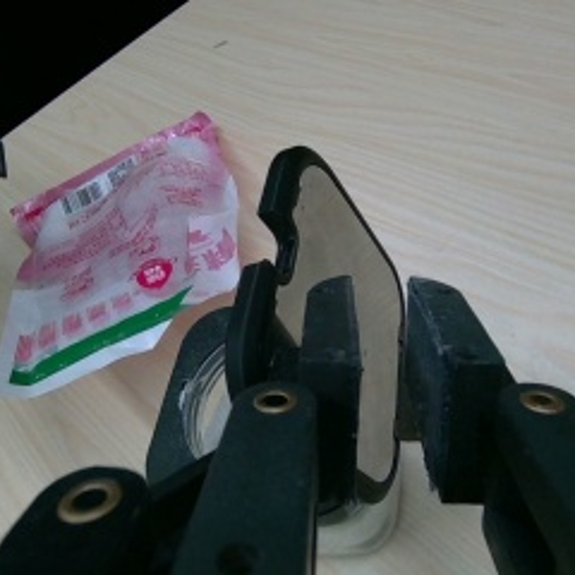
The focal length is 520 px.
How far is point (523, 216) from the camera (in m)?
0.293
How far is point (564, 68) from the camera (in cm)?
35.8
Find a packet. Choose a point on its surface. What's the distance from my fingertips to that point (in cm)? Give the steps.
Where the fingertips would meet: pixel (375, 327), depth ~ 11.2 cm
Packet: pixel (128, 231), depth ~ 31.3 cm
Forward = object depth - fingertip depth = 31.3 - 11.2 = 20.1 cm
Right of the fingertips ~ -13.3 cm
Down from the fingertips ~ -4.3 cm
Distance = sqrt(forward**2 + right**2 + down**2) = sqrt(20.1**2 + (-13.3)**2 + (-4.3)**2) = 24.5 cm
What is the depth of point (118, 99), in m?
0.470
